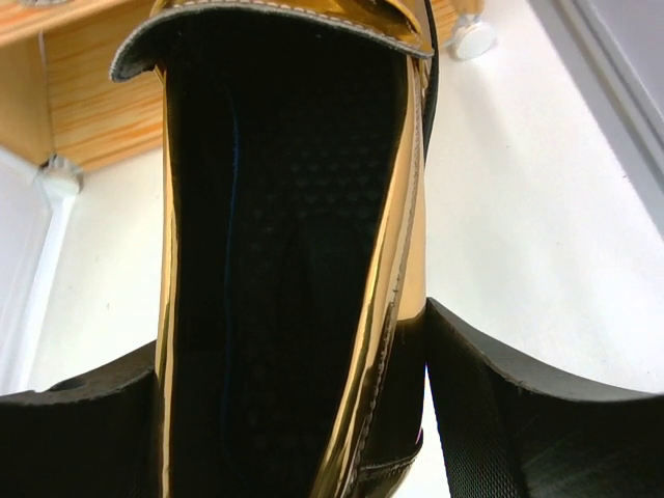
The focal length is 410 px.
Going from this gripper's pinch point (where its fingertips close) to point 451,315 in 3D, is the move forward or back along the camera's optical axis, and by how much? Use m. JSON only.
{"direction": "back", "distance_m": 0.025}

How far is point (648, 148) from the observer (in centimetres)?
34.7

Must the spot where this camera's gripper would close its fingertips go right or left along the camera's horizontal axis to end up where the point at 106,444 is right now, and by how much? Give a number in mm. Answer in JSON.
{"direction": "left", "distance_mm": 34}

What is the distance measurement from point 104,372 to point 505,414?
8.0 cm

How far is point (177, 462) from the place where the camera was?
3.70 inches

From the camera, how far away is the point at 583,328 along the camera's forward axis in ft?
0.993

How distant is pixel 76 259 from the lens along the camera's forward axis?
36.8cm

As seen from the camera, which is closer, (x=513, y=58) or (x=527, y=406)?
(x=527, y=406)

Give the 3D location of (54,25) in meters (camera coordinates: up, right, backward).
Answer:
(0.138, -0.169, -0.247)

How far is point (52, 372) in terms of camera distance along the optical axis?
34.3 cm

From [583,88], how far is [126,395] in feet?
1.404

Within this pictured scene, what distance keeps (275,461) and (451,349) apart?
6.3 cm

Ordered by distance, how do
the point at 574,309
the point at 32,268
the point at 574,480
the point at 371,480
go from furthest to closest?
the point at 32,268
the point at 574,309
the point at 371,480
the point at 574,480

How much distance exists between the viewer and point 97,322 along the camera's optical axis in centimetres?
35.1

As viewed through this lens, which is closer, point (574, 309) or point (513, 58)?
point (574, 309)

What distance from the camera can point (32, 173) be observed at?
0.345m

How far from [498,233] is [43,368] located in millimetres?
402

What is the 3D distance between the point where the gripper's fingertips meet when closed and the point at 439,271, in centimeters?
19.9

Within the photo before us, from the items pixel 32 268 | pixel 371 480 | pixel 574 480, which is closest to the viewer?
pixel 574 480

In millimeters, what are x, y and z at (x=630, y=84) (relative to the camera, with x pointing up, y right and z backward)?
(151, 274, -366)

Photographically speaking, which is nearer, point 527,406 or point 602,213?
point 527,406

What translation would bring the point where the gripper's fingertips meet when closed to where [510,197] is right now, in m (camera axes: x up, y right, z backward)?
(0.064, 0.152, -0.187)

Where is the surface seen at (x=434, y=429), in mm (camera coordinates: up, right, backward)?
(-132, 77, -297)

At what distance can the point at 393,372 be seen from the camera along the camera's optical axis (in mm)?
108

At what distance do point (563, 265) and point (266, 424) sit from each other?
28.2 cm

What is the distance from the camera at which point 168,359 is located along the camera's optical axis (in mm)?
91

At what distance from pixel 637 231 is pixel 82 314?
468 mm
